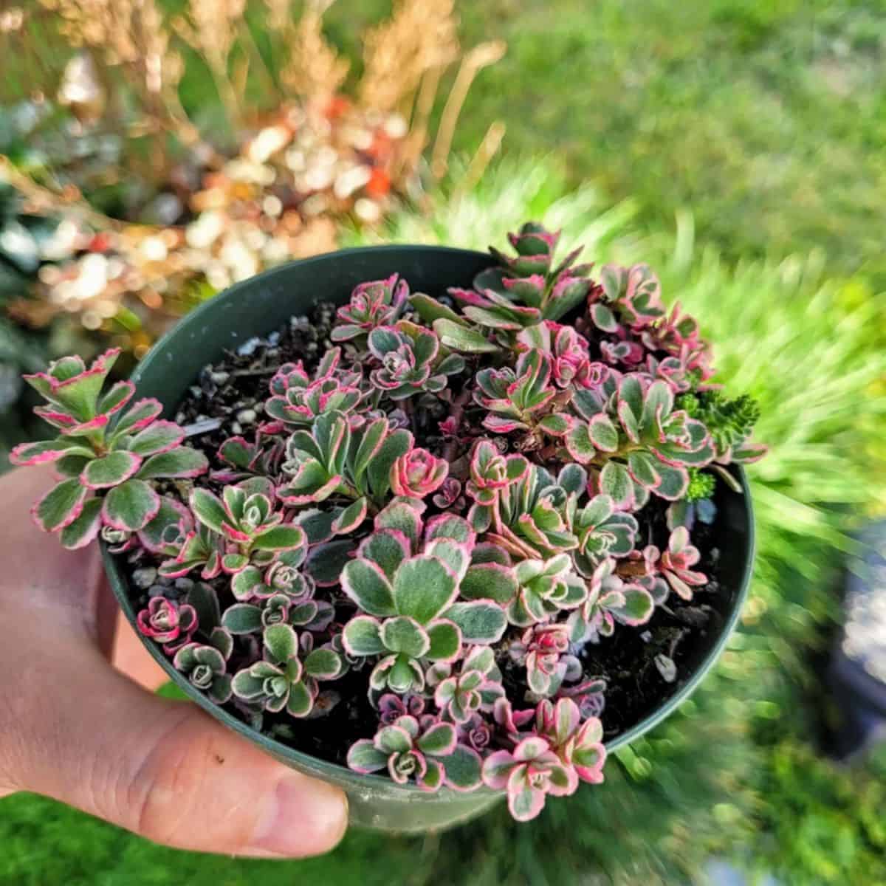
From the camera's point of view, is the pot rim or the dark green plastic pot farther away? The dark green plastic pot
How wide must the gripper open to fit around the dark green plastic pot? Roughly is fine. 0.12 m
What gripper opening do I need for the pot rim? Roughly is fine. 0.11 m
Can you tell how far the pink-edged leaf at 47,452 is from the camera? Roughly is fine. 0.20 m
